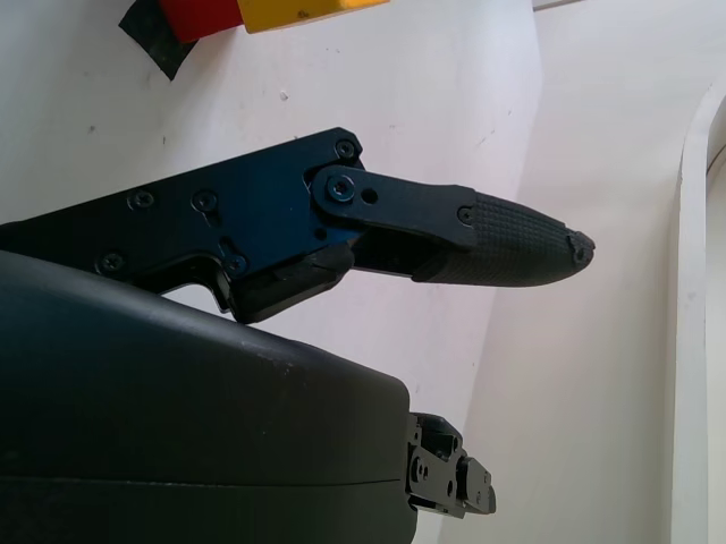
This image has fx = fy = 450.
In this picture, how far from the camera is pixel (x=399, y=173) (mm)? 390
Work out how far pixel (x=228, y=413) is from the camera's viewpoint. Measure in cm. 6.3
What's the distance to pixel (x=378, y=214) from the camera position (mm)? 90
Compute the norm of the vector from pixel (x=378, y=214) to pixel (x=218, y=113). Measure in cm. 17.5
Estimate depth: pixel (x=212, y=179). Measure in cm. 8.1
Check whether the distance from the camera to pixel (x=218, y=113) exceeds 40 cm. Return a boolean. False
